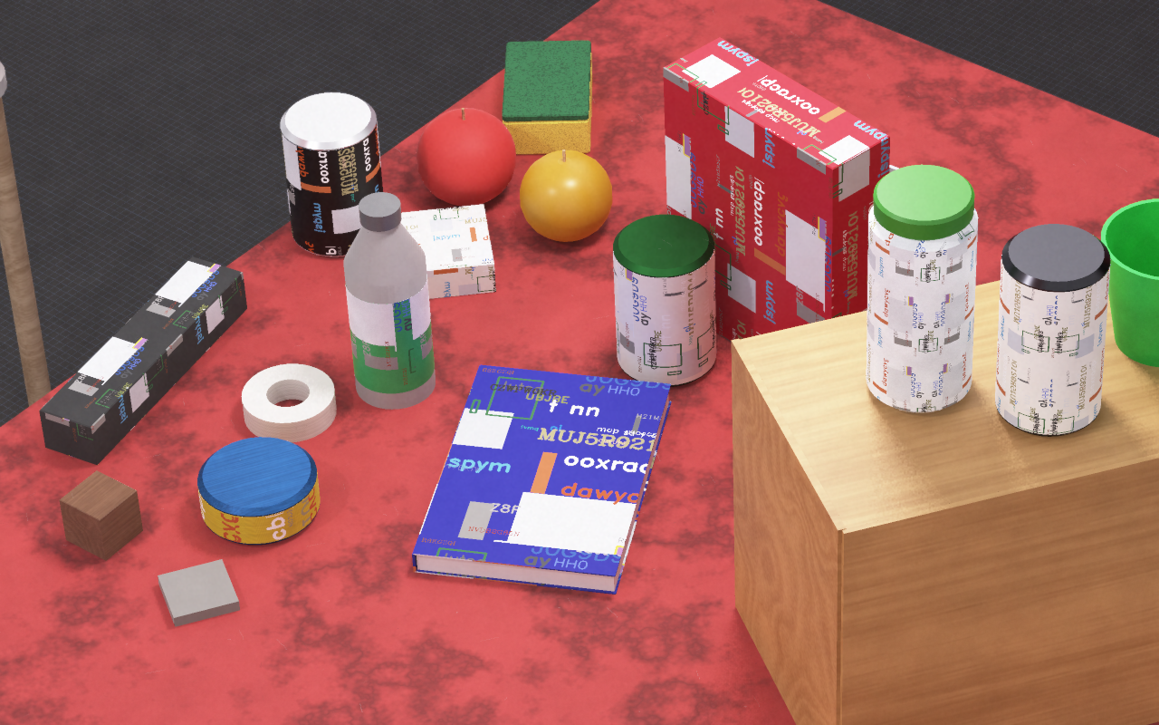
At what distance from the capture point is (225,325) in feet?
8.972

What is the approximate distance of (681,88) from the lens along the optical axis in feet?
8.539

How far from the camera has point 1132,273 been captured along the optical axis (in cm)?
224.4

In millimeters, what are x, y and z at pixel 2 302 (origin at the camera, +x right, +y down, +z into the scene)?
(-693, -72, 4331)

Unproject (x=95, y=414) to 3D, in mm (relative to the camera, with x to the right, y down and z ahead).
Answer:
(-350, 38, 2609)

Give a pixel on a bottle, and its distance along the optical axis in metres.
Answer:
[388, 308], 2.599 metres

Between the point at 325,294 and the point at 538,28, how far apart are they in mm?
2018

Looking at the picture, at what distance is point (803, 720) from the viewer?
7.766 ft

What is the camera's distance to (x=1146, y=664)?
2.340 metres

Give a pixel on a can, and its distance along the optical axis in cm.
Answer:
(665, 299), 260.9 cm

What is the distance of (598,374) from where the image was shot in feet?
8.795

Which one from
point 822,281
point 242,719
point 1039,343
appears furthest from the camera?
point 822,281

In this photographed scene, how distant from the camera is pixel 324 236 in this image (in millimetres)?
2788

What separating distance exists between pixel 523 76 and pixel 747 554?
638 millimetres

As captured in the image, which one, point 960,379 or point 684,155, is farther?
point 684,155

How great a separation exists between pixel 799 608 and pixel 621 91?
30.05 inches

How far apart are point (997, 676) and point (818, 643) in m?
0.118

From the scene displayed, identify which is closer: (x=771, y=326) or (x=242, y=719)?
(x=242, y=719)

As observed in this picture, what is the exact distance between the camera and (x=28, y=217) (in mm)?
4461
